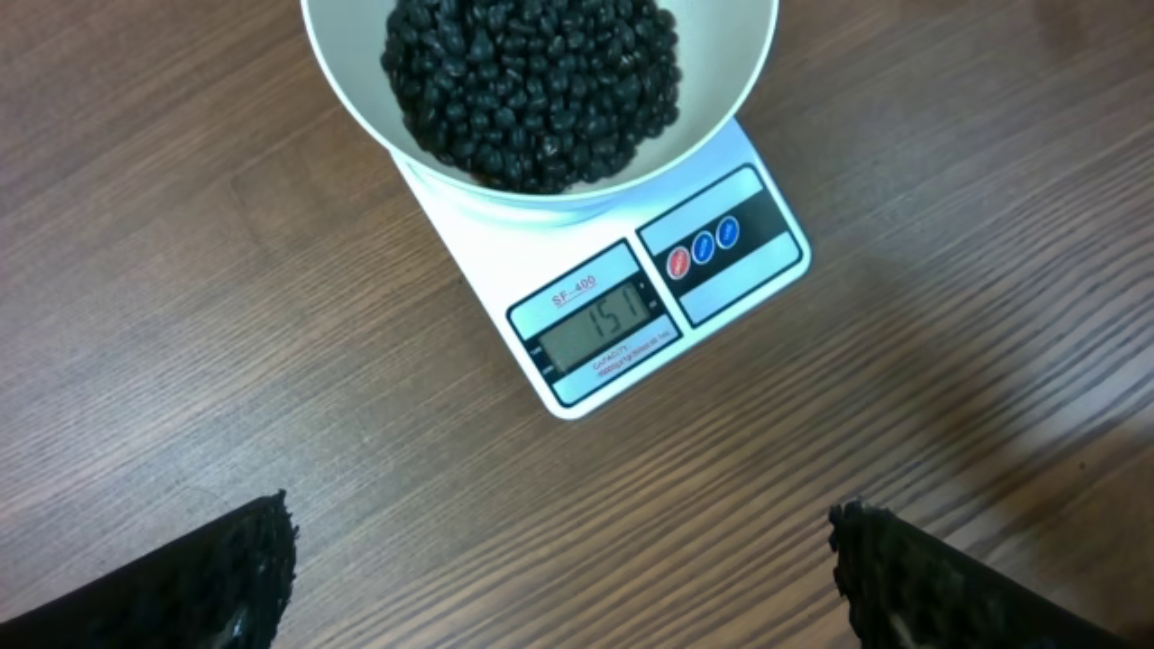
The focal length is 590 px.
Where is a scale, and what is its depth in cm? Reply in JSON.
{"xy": [606, 289], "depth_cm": 27.8}
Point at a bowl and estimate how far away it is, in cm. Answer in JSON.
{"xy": [723, 26], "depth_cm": 23.8}
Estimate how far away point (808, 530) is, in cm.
29.6
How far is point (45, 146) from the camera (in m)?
0.289
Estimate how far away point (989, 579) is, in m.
0.069
